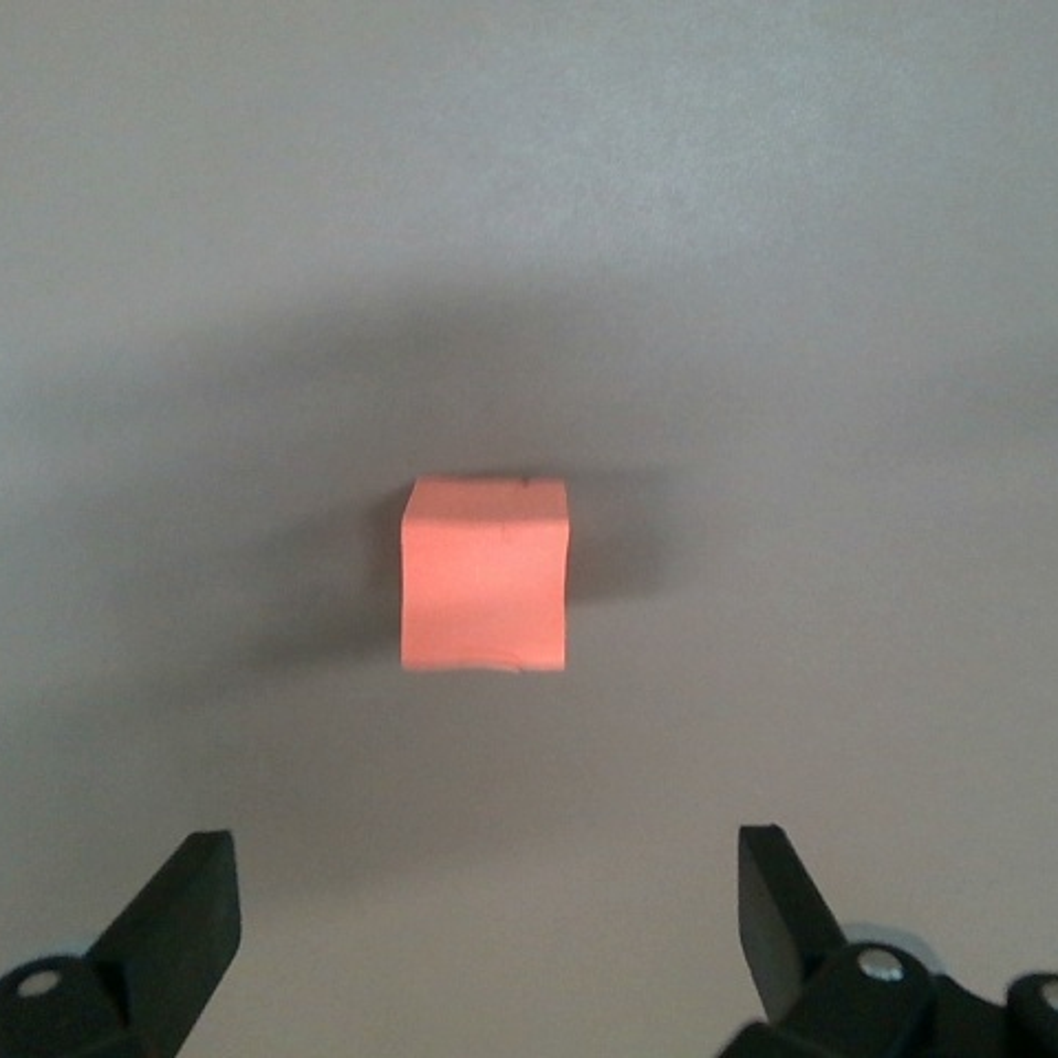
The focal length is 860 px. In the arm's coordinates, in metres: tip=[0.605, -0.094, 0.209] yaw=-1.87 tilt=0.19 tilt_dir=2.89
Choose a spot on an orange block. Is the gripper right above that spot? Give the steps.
Orange block: at (483, 538)
Where the gripper would land: (507, 556)
Error right in the image ≈ -0.009 m
Error up in the image ≈ 0.008 m
Image right, in the arm's axes = (cos(yaw), sin(yaw)) = (cos(-1.87), sin(-1.87)) = (-0.295, -0.956)
Image up, in the arm's axes = (-sin(yaw), cos(yaw)) = (0.956, -0.295)
Move = error right * image right + error up * image up = -0.009 * (-0.295, -0.956) + 0.008 * (0.956, -0.295) = (0.010, 0.006) m
New position = tip + move = (0.605, -0.094) + (0.010, 0.006) = (0.615, -0.088) m
Length of the move = sqrt(0.010^2 + 0.006^2) = 0.012 m
Lined up (within 0.02 m)? 0.012 < 0.02, so yes
